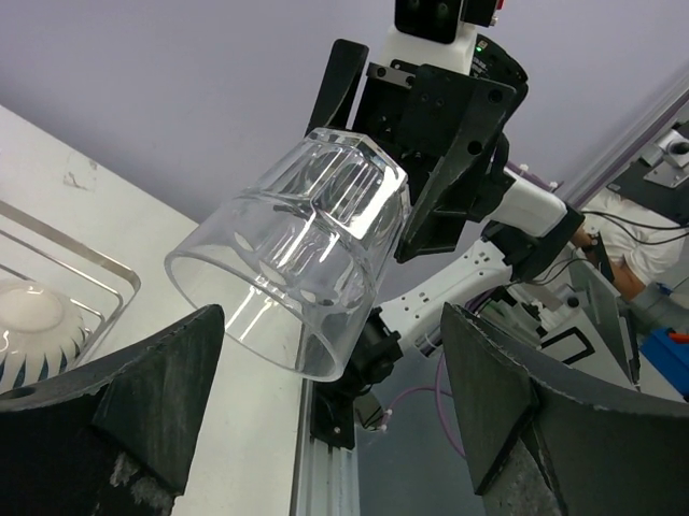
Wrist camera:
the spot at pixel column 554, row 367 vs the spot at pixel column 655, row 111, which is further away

the spot at pixel column 655, row 111

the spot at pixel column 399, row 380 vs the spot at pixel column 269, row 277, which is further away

the spot at pixel column 399, row 380

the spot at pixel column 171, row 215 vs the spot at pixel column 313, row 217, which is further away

the spot at pixel column 171, row 215

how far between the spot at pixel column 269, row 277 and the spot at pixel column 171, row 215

about 68.5 centimetres

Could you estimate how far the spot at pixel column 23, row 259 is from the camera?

about 48.7 centimetres

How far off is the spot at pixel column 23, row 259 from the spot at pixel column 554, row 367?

about 58.6 centimetres

